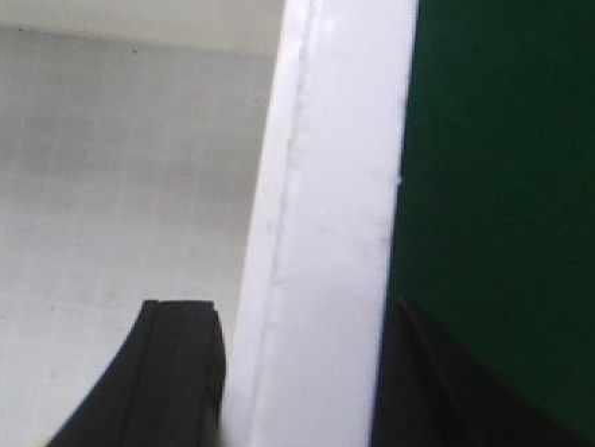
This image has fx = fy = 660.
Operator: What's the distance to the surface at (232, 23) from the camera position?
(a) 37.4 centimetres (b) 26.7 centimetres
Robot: (b) 26.7 centimetres
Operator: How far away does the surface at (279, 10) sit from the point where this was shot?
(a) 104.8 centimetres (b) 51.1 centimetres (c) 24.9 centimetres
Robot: (c) 24.9 centimetres
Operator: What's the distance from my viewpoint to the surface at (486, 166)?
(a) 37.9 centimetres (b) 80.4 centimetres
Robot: (a) 37.9 centimetres
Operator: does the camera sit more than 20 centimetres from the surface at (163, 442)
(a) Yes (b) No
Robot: (b) No
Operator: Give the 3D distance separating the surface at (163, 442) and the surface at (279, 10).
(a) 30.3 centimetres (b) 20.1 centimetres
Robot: (b) 20.1 centimetres
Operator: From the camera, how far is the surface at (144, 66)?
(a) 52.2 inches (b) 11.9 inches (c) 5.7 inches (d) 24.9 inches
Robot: (b) 11.9 inches
